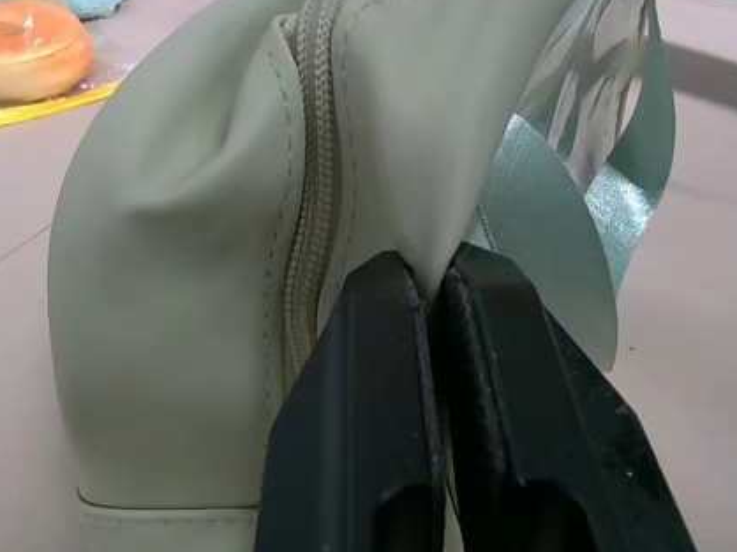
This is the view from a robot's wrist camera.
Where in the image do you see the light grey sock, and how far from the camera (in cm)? I can't tell, because I don't see any light grey sock.
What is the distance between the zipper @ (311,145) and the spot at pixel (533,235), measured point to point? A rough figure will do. 4 centimeters
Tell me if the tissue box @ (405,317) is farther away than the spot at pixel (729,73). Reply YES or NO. No tissue box in view, so I can't say.
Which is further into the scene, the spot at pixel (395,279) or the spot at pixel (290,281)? the spot at pixel (290,281)
